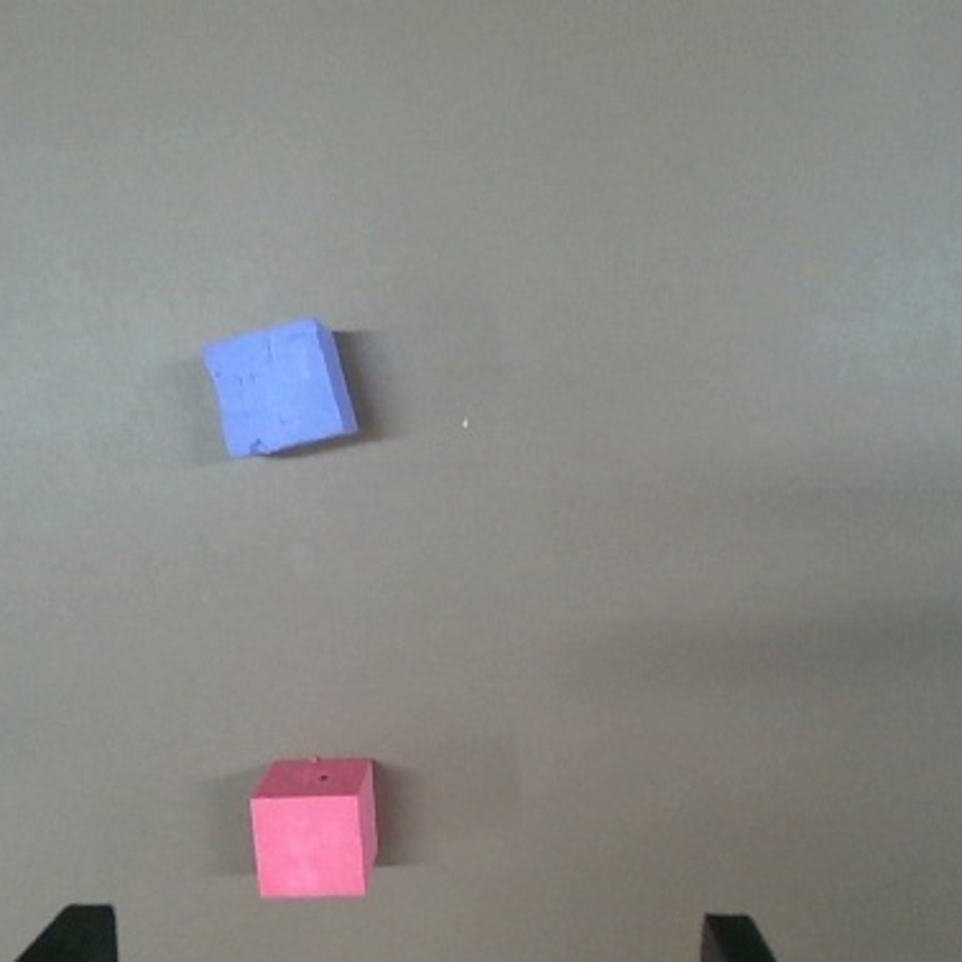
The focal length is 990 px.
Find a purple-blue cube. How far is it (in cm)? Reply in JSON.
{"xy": [279, 378], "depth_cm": 50.3}
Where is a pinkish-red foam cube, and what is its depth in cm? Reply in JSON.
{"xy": [315, 802], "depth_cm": 54.1}
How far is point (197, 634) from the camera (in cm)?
58.6
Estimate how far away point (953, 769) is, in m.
0.592
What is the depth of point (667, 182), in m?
0.539
